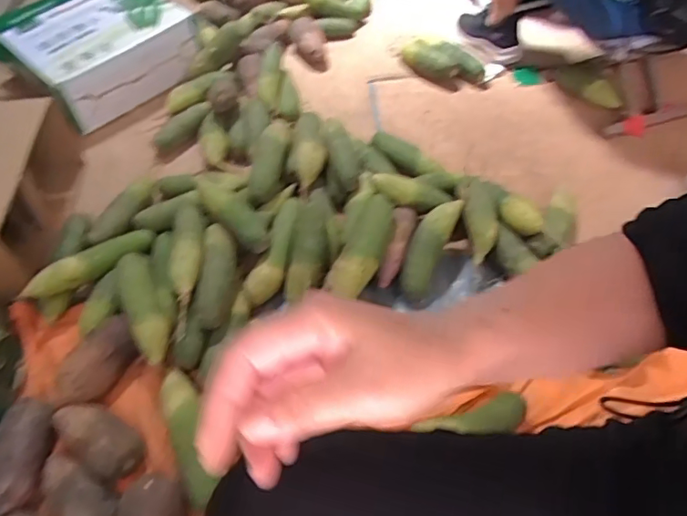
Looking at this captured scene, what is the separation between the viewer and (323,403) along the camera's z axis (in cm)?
23.1

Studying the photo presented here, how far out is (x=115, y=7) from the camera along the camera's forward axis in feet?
4.13

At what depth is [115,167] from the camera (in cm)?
117.7

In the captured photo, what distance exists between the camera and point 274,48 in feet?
4.10

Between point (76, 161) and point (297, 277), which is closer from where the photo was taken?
point (297, 277)

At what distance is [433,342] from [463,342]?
0.059ft

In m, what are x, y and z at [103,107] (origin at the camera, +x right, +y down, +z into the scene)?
(-0.554, -0.348, 1.192)

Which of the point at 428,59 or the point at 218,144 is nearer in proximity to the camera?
the point at 218,144

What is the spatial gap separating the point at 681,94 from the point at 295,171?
3.147 ft

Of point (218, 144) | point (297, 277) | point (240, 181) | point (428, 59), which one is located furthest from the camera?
point (428, 59)

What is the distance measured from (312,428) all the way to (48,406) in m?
0.69

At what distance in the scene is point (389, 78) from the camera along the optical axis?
132.2 centimetres

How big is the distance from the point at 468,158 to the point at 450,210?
0.23m

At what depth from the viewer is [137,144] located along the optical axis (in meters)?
1.21

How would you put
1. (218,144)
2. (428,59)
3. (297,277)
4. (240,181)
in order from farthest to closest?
(428,59) → (218,144) → (240,181) → (297,277)

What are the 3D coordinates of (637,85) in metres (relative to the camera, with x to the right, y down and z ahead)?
(0.697, -0.409, 1.225)

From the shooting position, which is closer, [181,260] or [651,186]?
[181,260]

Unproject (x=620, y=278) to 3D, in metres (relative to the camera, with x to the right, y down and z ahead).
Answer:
(0.170, 0.013, 0.318)

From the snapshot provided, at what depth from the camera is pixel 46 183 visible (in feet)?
3.51

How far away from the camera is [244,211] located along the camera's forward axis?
91.4 centimetres

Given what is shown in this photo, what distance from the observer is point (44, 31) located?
1.20m

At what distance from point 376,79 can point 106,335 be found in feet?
2.96

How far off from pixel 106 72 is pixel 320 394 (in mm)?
1161
